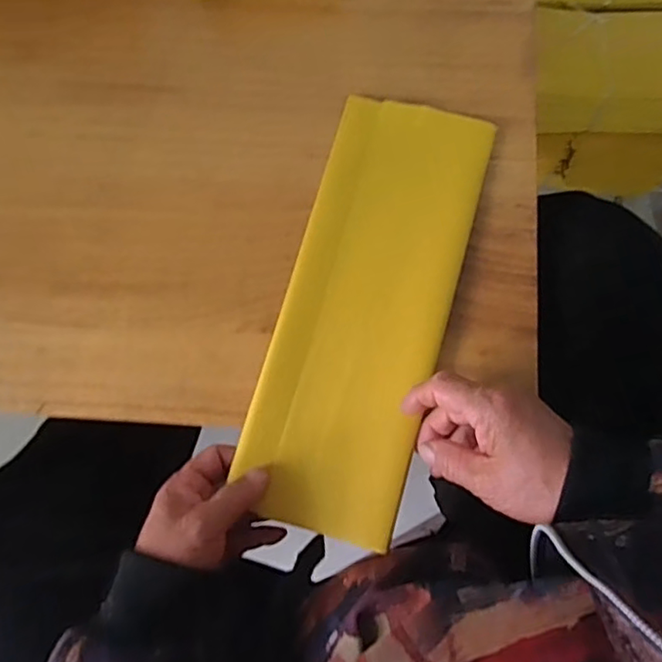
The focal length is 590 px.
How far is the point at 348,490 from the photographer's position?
0.403m

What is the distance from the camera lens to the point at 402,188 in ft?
1.431

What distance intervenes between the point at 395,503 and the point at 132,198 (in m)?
0.303

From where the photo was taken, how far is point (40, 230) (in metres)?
0.475

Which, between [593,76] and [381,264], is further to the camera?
[593,76]

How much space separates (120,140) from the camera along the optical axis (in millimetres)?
480

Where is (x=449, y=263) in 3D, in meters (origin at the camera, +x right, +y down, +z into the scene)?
(0.088, -0.050, 0.423)

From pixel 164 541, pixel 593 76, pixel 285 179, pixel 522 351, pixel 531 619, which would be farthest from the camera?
pixel 593 76

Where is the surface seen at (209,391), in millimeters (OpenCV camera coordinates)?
(-85, 41, 437)

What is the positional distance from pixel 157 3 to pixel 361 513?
45.1 cm

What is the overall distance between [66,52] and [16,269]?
7.47 inches

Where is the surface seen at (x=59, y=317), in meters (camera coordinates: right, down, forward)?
(-0.197, -0.013, 0.457)

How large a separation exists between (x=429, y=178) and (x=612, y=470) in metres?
0.267

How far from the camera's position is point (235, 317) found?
44.6cm

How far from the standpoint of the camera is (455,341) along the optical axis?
16.85 inches

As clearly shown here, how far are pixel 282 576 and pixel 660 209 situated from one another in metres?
0.810

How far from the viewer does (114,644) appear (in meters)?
0.337

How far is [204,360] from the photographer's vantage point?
0.442m

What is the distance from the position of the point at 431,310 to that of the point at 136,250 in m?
0.229

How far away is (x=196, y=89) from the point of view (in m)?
0.483

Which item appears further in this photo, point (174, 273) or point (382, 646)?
point (174, 273)

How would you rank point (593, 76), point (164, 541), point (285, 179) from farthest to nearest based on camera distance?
point (593, 76), point (285, 179), point (164, 541)

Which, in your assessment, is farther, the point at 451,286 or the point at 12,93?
the point at 12,93
